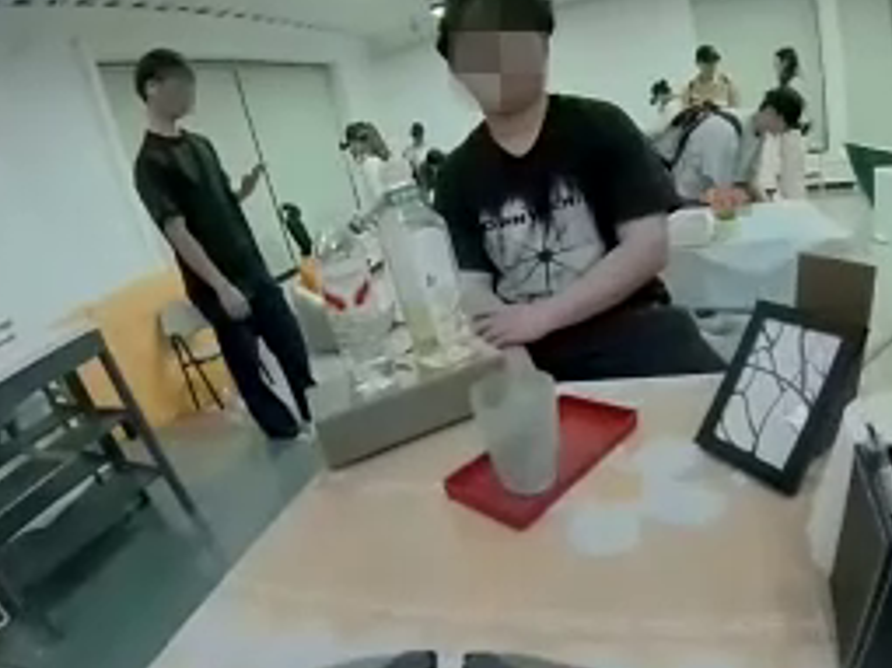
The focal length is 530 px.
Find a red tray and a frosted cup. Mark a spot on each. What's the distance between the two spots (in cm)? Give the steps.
Red tray: at (592, 428), depth ≈ 54.7 cm
Frosted cup: at (512, 403), depth ≈ 44.7 cm
Difference across the image ≈ 10.4 cm
Depth difference = 54.7 − 44.7 = 10.0 cm
Distance = √(difference across the image² + depth difference²) = √(10.4² + 10.0²) = 14.4 cm
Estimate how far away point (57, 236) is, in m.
2.662
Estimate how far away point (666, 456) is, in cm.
47.5
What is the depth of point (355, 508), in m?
0.522
